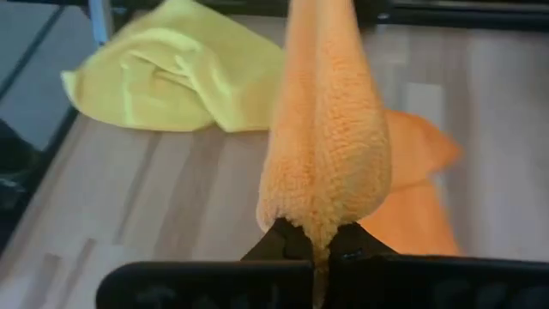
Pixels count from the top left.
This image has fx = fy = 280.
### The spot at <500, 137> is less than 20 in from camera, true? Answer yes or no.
yes

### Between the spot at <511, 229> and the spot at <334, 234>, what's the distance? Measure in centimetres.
32 cm

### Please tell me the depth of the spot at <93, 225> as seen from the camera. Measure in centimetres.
33 cm

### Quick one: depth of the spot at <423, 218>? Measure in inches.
12 in

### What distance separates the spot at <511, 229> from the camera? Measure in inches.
11 in

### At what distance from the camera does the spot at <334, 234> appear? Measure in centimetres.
7 cm

